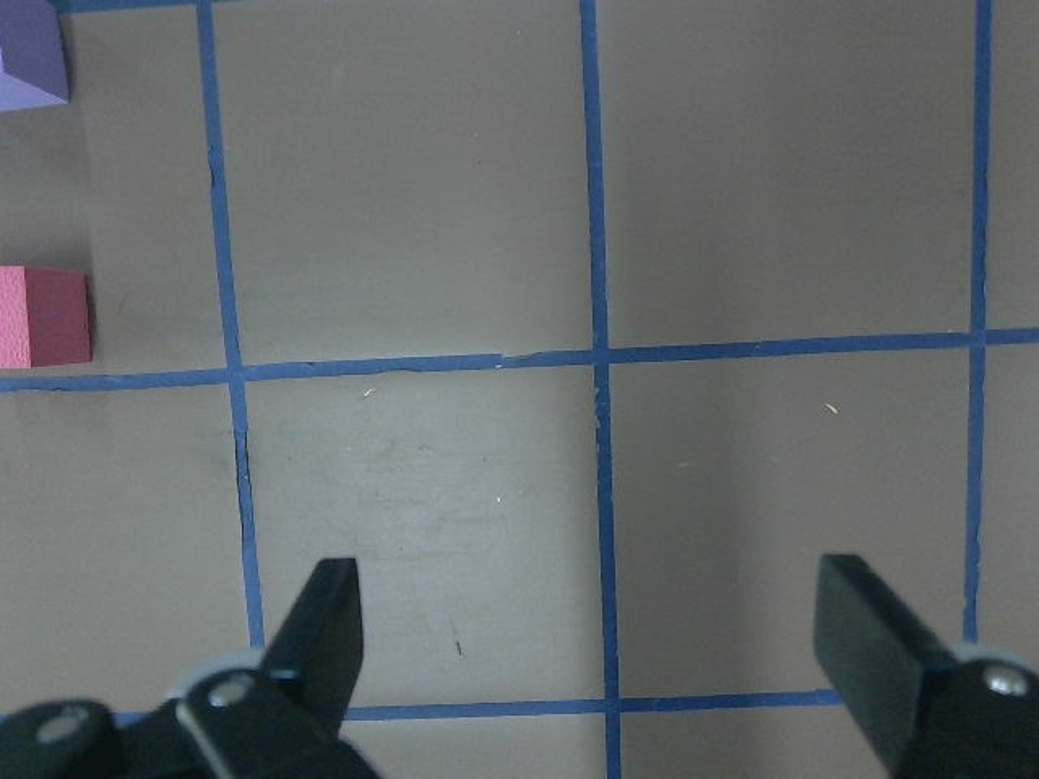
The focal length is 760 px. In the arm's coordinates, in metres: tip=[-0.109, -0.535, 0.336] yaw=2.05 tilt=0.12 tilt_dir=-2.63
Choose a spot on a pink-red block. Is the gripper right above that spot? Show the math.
Pink-red block: pixel (43, 317)
Going straight down, the gripper lands at: (565, 401)
Offset right in the image ~ -0.316 m
Offset up in the image ~ 0.059 m
Image right, in the arm's axes = (cos(yaw), sin(yaw)) = (cos(2.05), sin(2.05)) = (-0.461, 0.887)
Image up, in the arm's axes = (-sin(yaw), cos(yaw)) = (-0.887, -0.461)
Move = offset right * image right + offset up * image up = -0.316 * (-0.461, 0.887) + 0.059 * (-0.887, -0.461) = (0.093, -0.307) m
Goal = tip + move = (-0.109, -0.535) + (0.093, -0.307) = (-0.016, -0.842) m
Length of the move = sqrt(0.093**2 + (-0.307)**2) = 0.321 m
Lined up (within 0.02 m)? 0.321 >= 0.02, so no
